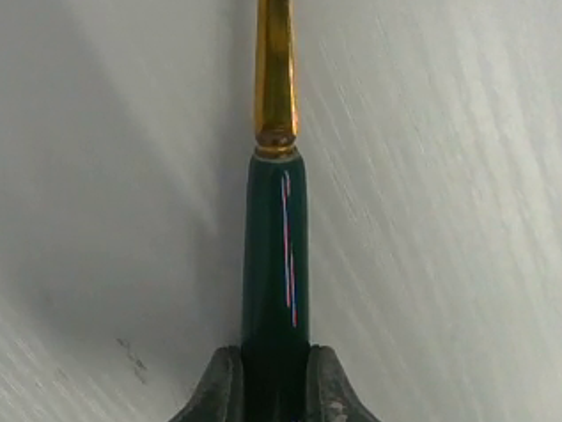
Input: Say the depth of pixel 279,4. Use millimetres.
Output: 115
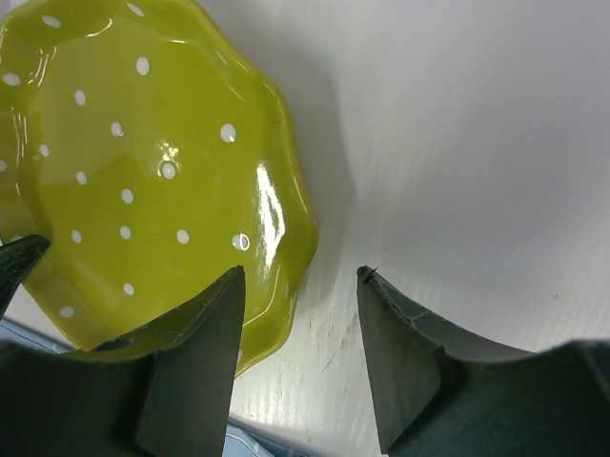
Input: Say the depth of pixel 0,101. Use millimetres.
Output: 189
